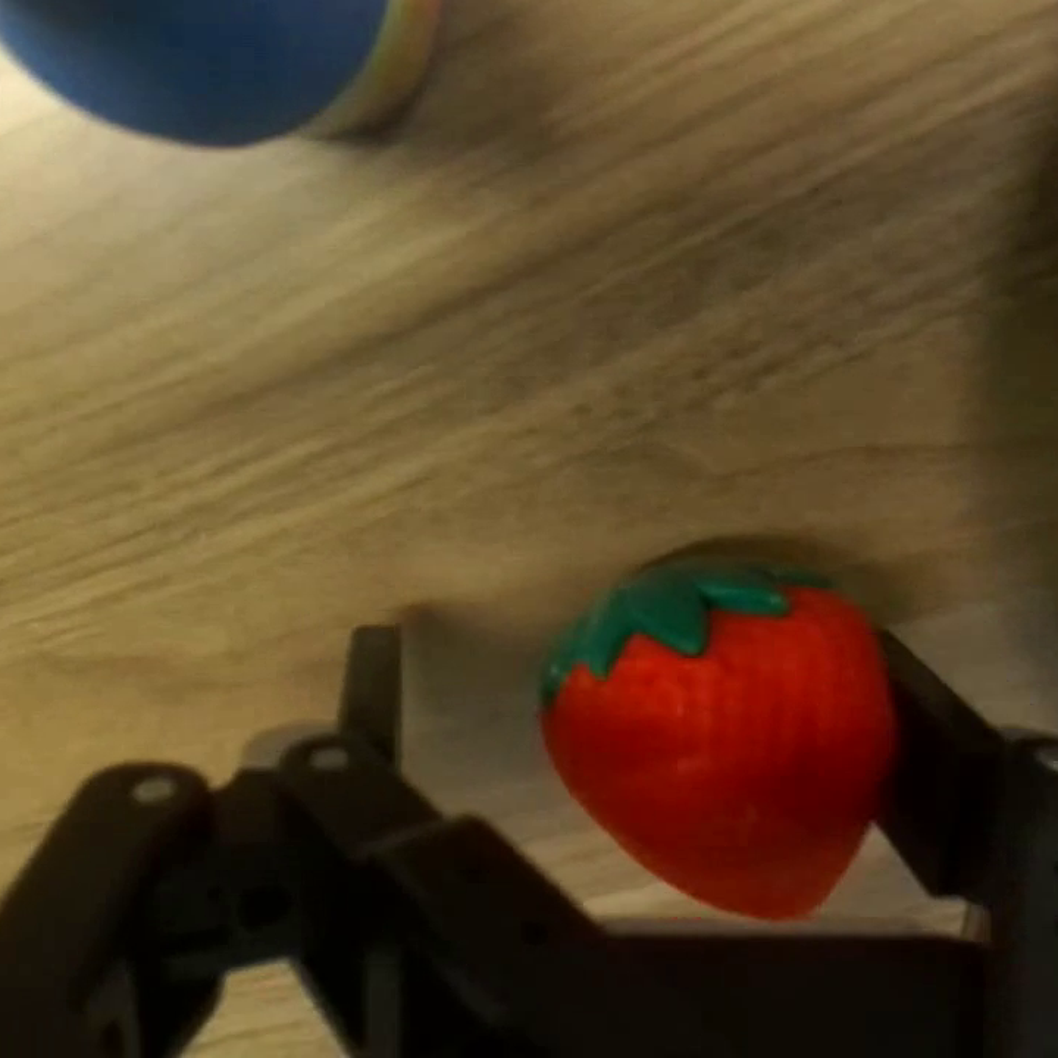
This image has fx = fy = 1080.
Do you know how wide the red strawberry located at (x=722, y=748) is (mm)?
44 mm
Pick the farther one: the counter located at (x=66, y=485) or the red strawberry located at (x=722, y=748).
the counter
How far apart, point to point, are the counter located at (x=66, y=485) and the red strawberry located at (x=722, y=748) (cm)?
10.9 cm
